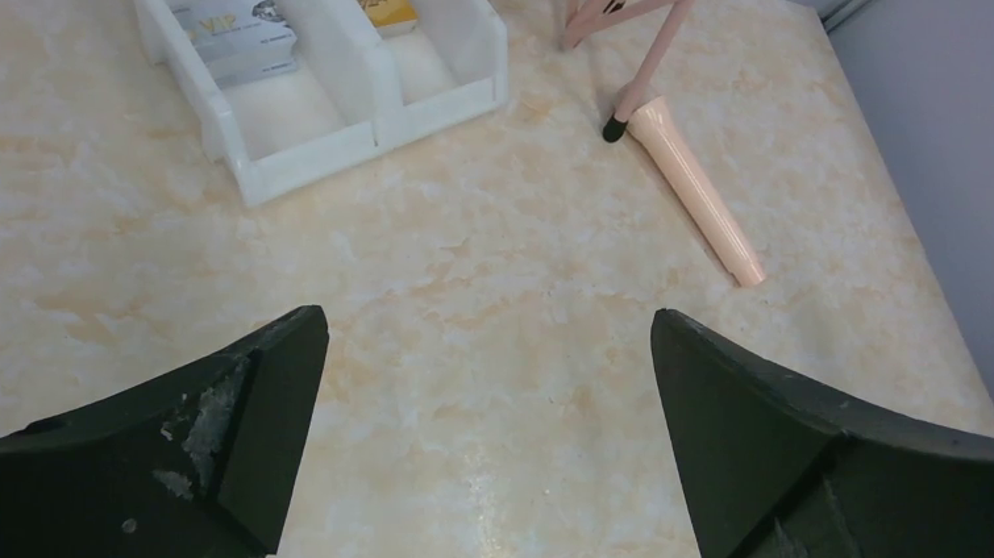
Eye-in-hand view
Drawing a vertical line through the grey-silver card near (233, 24), how many of the yellow card near (385, 3) and the grey-silver card near (233, 24) lie strictly to its right in the picture: one or none?
A) one B) none
A) one
Measuring sideways from the white tray near (312, 155), which edge of the frame, right or left, could a ruler reach only in the longest distance?
A) right B) left
A) right
Held up as a printed transparency and seen from its printed side, which side of the yellow card near (385, 3) would the grey-silver card near (233, 24) be on, right or left?
A) left B) right
A) left
Which side edge of the image is the white tray near (312, 155) not close to, right or left?
A) right B) left
A) right
